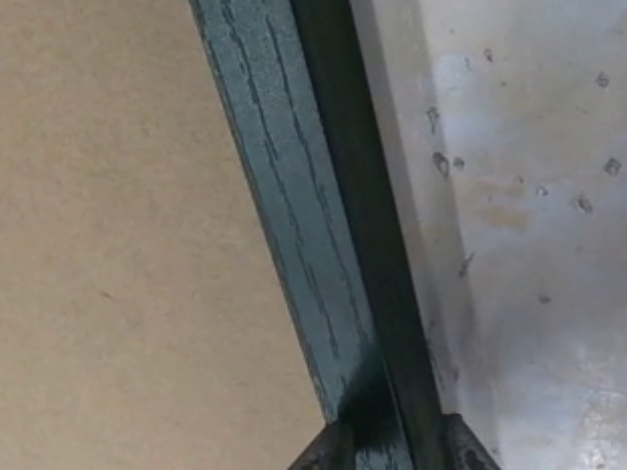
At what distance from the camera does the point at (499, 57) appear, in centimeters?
approximately 11.6 cm
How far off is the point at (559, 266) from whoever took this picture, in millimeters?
approximately 129 mm
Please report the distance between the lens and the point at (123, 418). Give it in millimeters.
approximately 192 mm
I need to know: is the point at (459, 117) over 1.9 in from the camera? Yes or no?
yes
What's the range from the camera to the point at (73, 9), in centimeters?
approximately 13.8 cm
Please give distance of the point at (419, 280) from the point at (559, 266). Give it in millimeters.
approximately 24 mm
